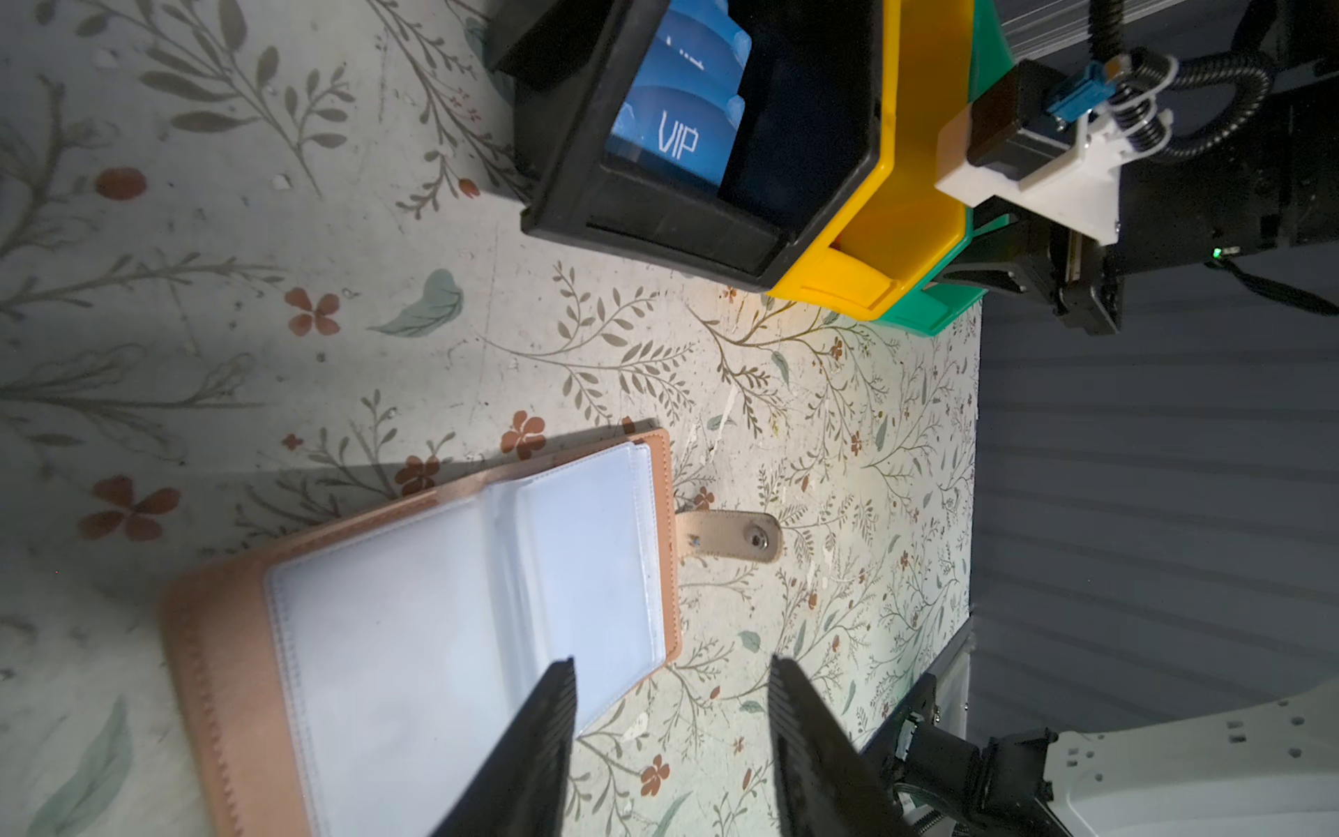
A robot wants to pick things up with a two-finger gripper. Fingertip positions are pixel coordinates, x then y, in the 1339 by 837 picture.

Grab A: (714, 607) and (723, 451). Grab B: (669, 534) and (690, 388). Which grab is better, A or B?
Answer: A

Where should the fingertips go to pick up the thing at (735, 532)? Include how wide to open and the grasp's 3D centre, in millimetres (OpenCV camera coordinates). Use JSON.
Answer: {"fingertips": [[697, 582], [741, 478]], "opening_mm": 51, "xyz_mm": [25, 49, 221]}

